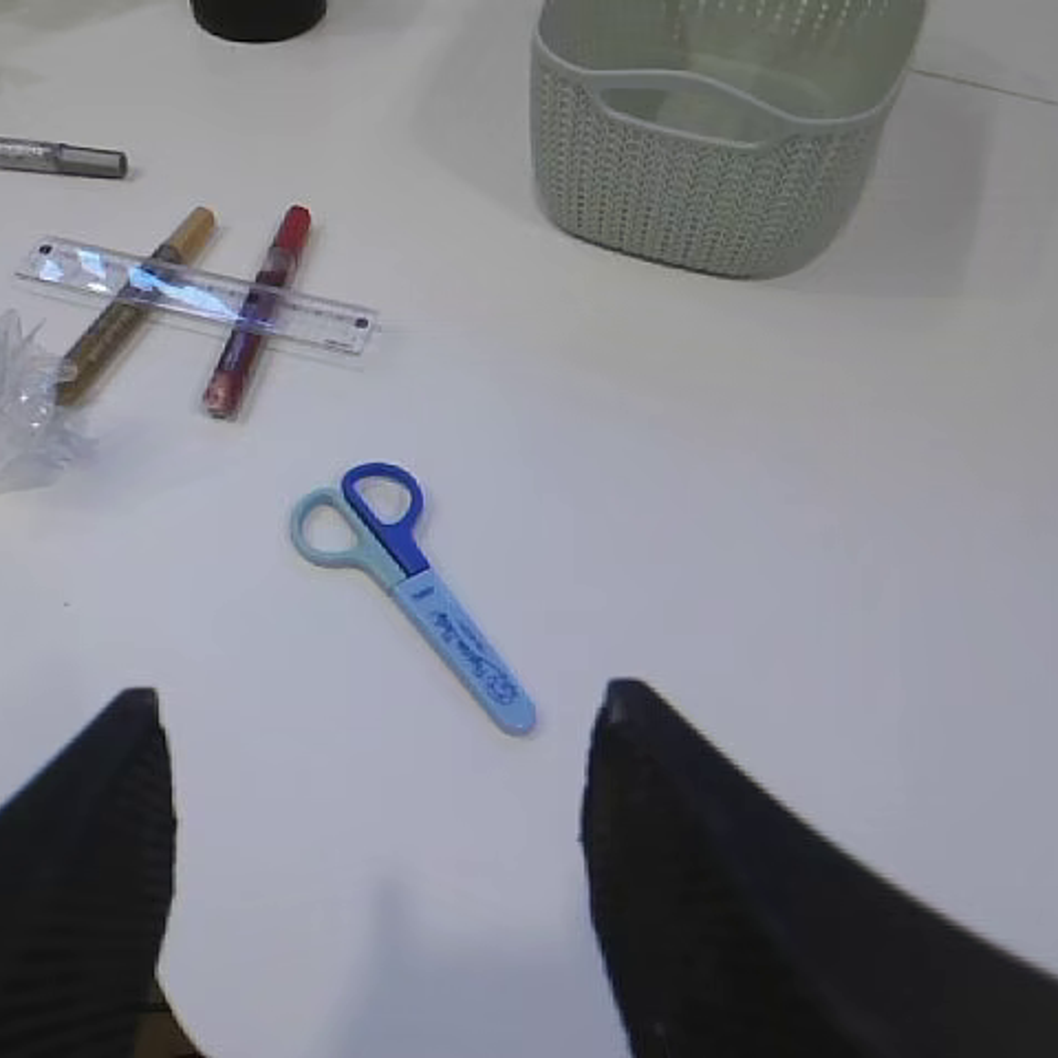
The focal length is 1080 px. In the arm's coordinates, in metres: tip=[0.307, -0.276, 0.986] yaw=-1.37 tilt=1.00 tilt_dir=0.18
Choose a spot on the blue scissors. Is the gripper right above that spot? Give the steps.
Blue scissors: pixel (415, 591)
Spot straight below the gripper: (345, 1002)
Gap right in the image: about 0.025 m
Gap up in the image: about 0.133 m
Image right, in the arm's axes = (cos(yaw), sin(yaw)) = (cos(-1.37), sin(-1.37)) = (0.199, -0.980)
Image up, in the arm's axes = (-sin(yaw), cos(yaw)) = (0.980, 0.199)
Move = gap right * image right + gap up * image up = 0.025 * (0.199, -0.980) + 0.133 * (0.980, 0.199) = (0.135, 0.002) m
Goal = tip + move = (0.307, -0.276) + (0.135, 0.002) = (0.442, -0.274) m
Distance to move = sqrt(0.135^2 + 0.002^2) = 0.135 m
Lined up (within 0.02 m)? 0.135 >= 0.02, so no
